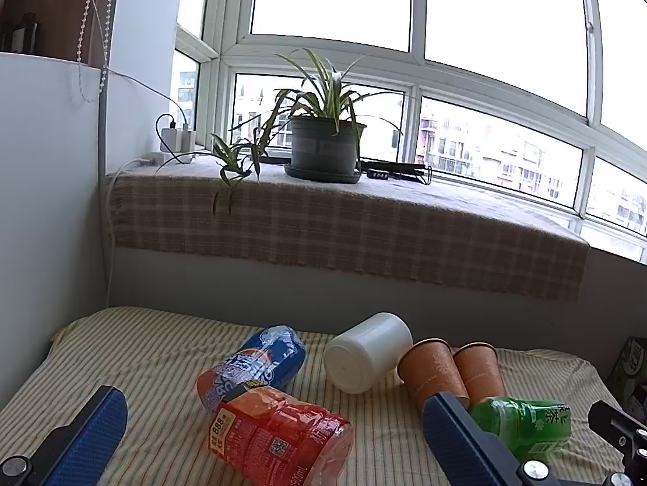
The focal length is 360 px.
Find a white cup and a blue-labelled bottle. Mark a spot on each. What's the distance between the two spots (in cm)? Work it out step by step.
White cup: at (368, 352), depth ~ 36.7 cm
Blue-labelled bottle: at (253, 368), depth ~ 33.8 cm
Difference across the image ~ 12.0 cm
Depth difference = 36.7 - 33.8 = 2.9 cm
Straight-line distance = sqrt(difference across the image**2 + depth difference**2) = sqrt(12.0**2 + 2.9**2) = 12.3 cm
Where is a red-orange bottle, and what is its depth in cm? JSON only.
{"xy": [285, 450], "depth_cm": 23.1}
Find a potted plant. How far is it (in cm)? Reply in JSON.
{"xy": [326, 143], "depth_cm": 59.4}
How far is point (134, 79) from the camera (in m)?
0.568
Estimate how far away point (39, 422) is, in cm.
29.9
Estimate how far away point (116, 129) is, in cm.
56.1
